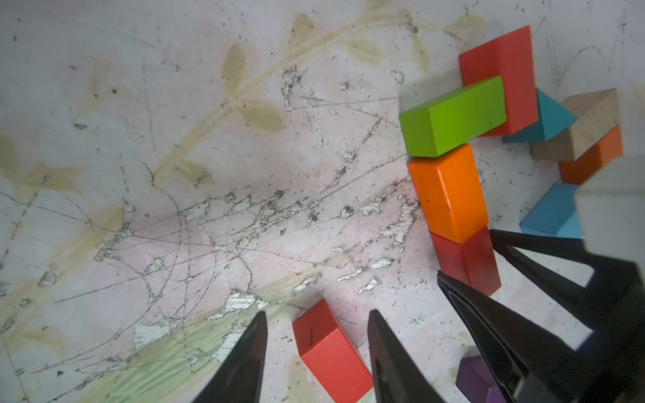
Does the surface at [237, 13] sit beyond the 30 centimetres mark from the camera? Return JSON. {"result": false}
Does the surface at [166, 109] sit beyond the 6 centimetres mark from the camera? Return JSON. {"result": true}
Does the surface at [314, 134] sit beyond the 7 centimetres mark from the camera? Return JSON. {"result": true}
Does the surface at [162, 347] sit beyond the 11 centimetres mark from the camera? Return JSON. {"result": true}
